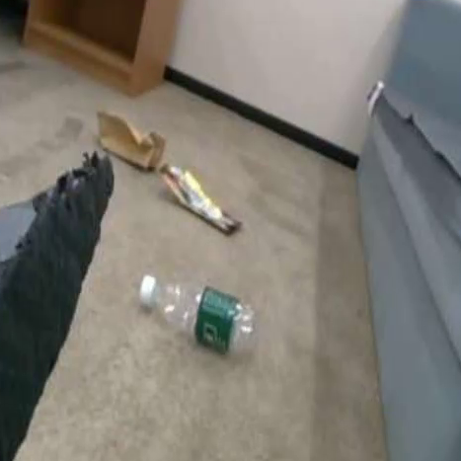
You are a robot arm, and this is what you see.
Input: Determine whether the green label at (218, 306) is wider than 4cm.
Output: yes
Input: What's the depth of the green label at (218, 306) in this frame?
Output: approx. 722mm
